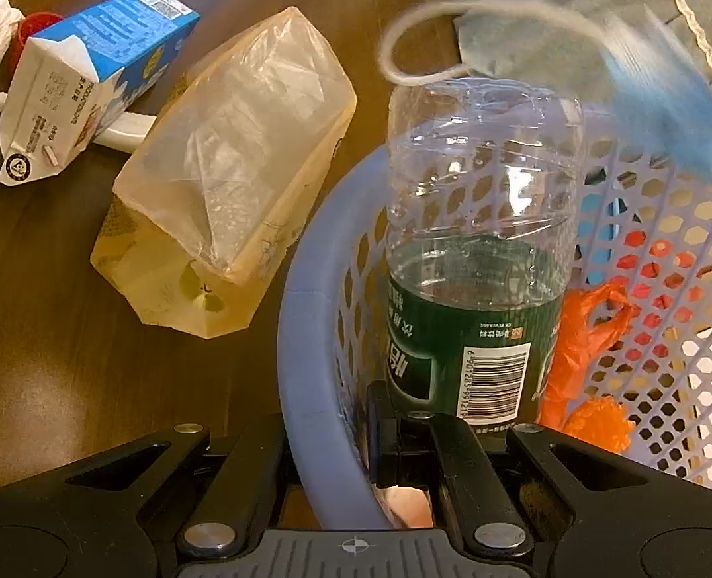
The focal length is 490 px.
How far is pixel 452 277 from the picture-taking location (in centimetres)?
12.1

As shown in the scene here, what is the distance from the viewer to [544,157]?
4.50 inches

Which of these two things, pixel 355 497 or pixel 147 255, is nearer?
pixel 355 497

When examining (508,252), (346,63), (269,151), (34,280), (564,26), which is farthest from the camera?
(564,26)

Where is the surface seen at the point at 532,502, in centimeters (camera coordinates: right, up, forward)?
(2.8, -3.5, 7.1)

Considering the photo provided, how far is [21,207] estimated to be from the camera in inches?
7.05

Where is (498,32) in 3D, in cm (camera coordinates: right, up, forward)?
(22.9, 40.9, 68.8)

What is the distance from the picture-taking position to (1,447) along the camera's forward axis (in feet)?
0.468

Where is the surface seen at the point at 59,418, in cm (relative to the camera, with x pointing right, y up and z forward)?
(-11.7, -5.2, 16.4)

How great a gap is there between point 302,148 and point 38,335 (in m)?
0.130

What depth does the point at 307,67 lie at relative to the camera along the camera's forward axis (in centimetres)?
15.9

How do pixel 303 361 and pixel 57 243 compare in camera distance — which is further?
pixel 57 243

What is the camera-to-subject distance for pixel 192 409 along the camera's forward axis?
21.0 centimetres

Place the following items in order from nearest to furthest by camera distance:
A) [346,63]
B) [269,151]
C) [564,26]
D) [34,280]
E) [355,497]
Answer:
[355,497], [269,151], [34,280], [346,63], [564,26]

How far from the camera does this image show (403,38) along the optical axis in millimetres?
563

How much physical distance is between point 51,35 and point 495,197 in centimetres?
16.7

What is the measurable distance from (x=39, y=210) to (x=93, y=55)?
76 mm

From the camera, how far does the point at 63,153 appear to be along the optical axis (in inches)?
6.32

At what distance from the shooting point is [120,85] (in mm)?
172

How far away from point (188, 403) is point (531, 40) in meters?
0.711

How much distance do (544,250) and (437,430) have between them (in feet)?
0.191

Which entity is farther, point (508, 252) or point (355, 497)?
point (508, 252)

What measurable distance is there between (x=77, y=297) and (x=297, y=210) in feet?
0.359
